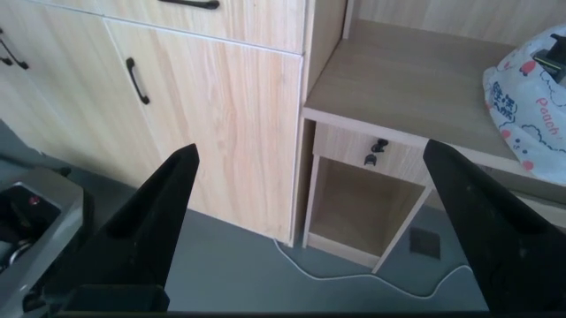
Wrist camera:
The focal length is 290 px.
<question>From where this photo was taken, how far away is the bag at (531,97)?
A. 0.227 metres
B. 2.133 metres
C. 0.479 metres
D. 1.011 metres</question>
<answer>C.</answer>
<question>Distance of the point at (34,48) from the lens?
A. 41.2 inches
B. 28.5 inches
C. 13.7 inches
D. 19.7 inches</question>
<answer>B.</answer>
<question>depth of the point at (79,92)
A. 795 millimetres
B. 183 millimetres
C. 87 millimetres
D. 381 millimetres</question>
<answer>A.</answer>
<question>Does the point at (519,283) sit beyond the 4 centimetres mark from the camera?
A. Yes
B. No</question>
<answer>A.</answer>
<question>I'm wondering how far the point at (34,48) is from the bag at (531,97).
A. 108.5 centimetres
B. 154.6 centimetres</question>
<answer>A.</answer>
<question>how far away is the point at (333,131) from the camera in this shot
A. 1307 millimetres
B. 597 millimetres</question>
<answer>B.</answer>
